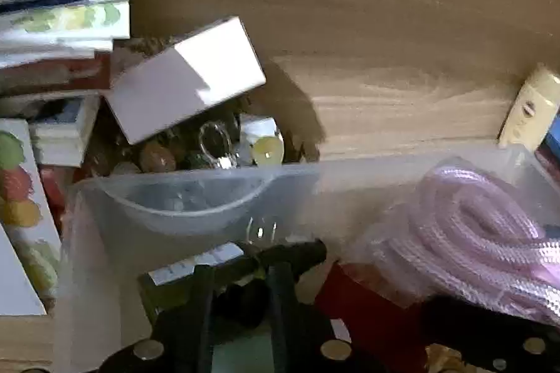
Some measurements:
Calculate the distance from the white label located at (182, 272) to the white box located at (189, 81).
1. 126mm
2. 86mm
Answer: 2
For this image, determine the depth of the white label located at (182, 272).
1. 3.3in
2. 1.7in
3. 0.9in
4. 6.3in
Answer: 4
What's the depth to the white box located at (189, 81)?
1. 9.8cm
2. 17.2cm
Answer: 2
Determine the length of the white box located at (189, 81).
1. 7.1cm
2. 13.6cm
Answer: 1
